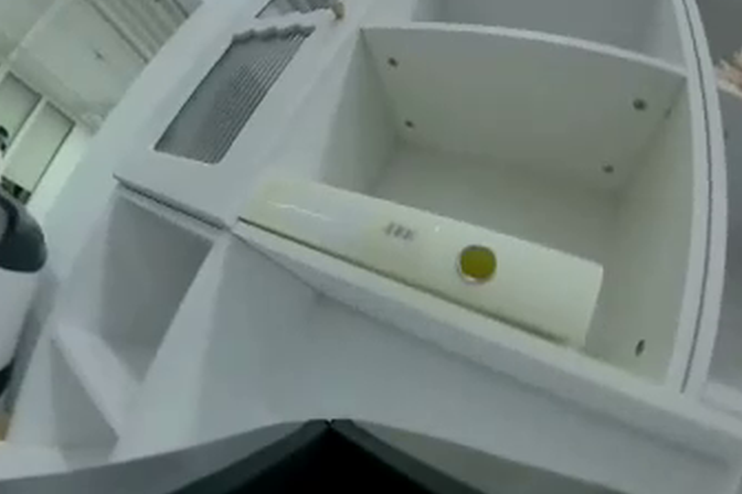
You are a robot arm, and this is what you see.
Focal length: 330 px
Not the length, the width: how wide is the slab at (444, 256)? 5.7 centimetres
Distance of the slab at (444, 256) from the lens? 23.1 centimetres
